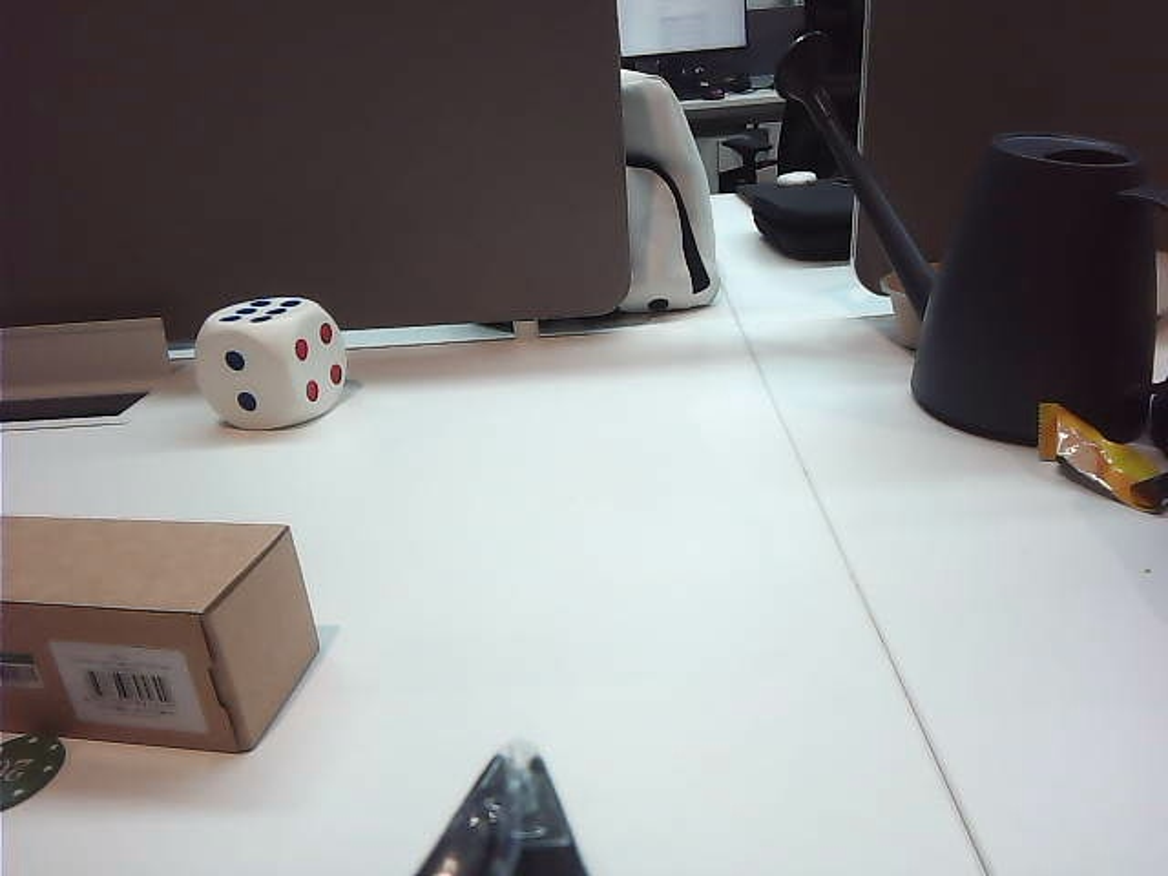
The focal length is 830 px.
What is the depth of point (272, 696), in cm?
34.4
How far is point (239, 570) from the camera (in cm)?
32.9
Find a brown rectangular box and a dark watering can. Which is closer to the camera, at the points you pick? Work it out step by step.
Brown rectangular box: pixel (152, 630), depth ≈ 31.1 cm
Dark watering can: pixel (1035, 311), depth ≈ 49.6 cm
Depths: 31.1 < 49.6
Closer to the camera: brown rectangular box
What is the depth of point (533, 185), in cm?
70.2
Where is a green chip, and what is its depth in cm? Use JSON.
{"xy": [30, 758], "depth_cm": 33.2}
